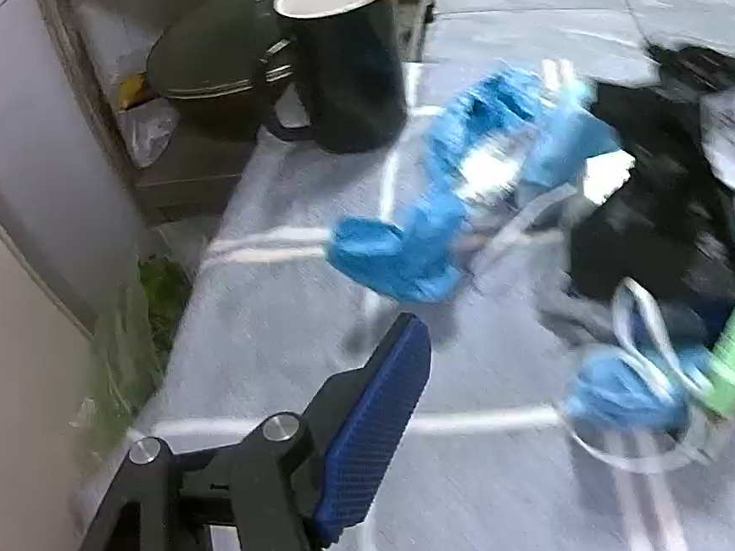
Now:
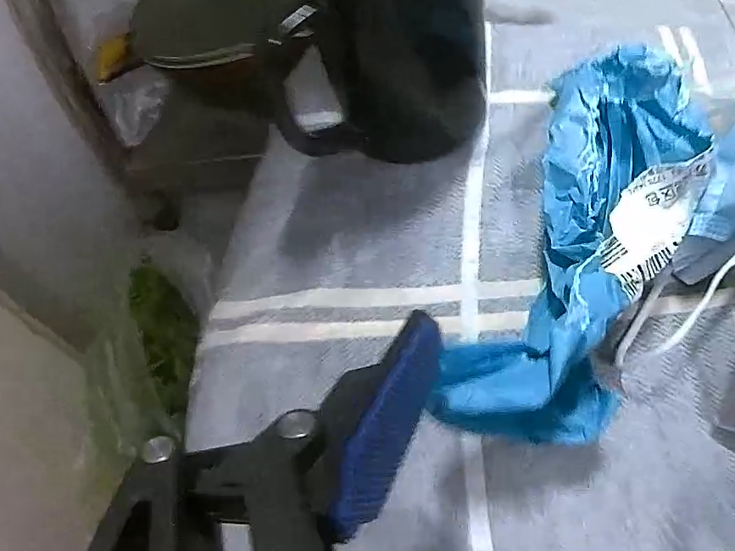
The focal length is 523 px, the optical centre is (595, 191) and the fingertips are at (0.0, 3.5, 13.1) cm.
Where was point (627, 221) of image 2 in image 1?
[472, 167]
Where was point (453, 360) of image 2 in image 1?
[345, 227]
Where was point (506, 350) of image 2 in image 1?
[379, 225]
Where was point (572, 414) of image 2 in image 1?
[427, 282]
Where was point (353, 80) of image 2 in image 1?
[313, 94]
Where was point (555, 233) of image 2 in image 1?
[434, 182]
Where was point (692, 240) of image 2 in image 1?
[528, 186]
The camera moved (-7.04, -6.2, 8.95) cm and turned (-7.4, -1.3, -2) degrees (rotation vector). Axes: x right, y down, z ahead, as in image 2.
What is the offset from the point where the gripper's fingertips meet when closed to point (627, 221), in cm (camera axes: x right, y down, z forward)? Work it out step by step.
Same point in image 1: (472, 167)
Lens distortion: small
Without the rotation = (472, 167) rotated by (7.4, 1.3, 2) degrees = (485, 95)
Parallax in x = 485 - 627 = -142 px
Pixels from centre = 485 - 595 = -110 px
Depth = (focal length × move right - pixels from centre × move ahead) / parallax = (523 × (-7.04) - (-110) × 8.95) / (-142) = (-3681.92 - (-984.5)) / (-142) = -2697.42 / (-142) = 19.0 cm
Right of the camera = (x - centre x) × depth / focal length = (627 - 595) × 19.0 / 523 = 1.2 cm
Down from the camera = (y - centre y) × depth / focal length = (221 - 191) × 19.0 / 523 = 1.1 cm
From the fingertips = (right, down, depth) - fingertips = (1.2, 1.1, 19.0) - (0.0, 3.5, 13.1) = (1.2, -2.4, 5.9) cm
Between the fingers? no
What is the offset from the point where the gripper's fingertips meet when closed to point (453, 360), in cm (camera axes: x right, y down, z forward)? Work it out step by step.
Same point in image 1: (345, 227)
Lens distortion: significant, but it mostly cancels in the depth
Without the rotation = (345, 227) rotated by (7.4, 1.3, 2) degrees = (359, 151)
Parallax in y = 151 - 360 = -209 px
Pixels from centre = 151 - 191 = -40 px
Depth = (focal length × move down - pixels from centre × move ahead) / parallax = (523 × (-6.2) - (-40) × 8.95) / (-209) = (-3242.6 - (-358)) / (-209) = -2884.6 / (-209) = 13.8 cm
Right of the camera ≈ -4.0 cm
Down from the camera ≈ 4.8 cm
From the fingertips = (right, down, depth) - fingertips = (-4.0, 4.8, 13.8) - (0.0, 3.5, 13.1) = (-4.0, 1.3, 0.7) cm
Between the fingers? maybe
